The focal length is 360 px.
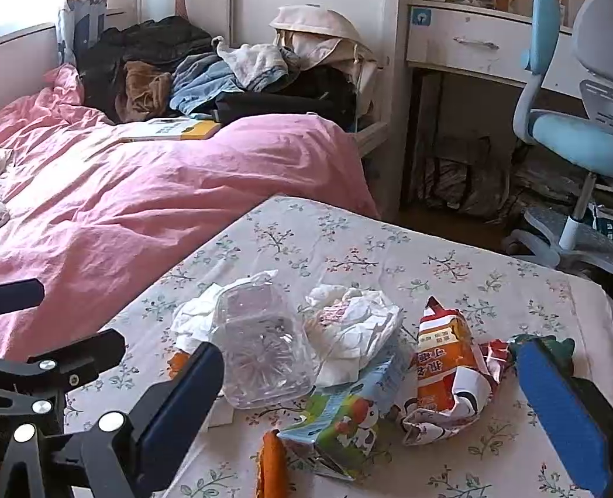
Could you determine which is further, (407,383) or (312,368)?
(407,383)

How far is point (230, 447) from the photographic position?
23.6 cm

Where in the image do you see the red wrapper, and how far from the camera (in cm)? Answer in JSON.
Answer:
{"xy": [444, 368], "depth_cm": 25.9}

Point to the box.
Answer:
(258, 349)

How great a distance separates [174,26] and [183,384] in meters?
1.471

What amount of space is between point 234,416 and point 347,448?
105mm

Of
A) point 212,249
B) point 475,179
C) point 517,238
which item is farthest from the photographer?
point 475,179

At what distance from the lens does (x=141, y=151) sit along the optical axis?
638mm

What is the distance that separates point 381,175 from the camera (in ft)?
3.747

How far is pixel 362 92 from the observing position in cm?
94.1

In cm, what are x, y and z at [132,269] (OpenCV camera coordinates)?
(-20.7, 2.4, 39.0)

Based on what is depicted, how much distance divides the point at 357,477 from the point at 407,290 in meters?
0.211

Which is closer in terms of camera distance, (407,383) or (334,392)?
(334,392)

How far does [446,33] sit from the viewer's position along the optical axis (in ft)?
2.774

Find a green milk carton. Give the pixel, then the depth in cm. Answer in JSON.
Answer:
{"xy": [351, 407], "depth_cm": 20.7}

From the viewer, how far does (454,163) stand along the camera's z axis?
1.241 meters

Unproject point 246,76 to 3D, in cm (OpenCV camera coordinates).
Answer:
(-17.1, -44.4, 85.9)

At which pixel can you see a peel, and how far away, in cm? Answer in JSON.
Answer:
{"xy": [270, 484], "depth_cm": 19.8}

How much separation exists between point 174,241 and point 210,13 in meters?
1.155

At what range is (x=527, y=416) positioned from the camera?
0.230m

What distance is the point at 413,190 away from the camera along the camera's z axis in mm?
1329
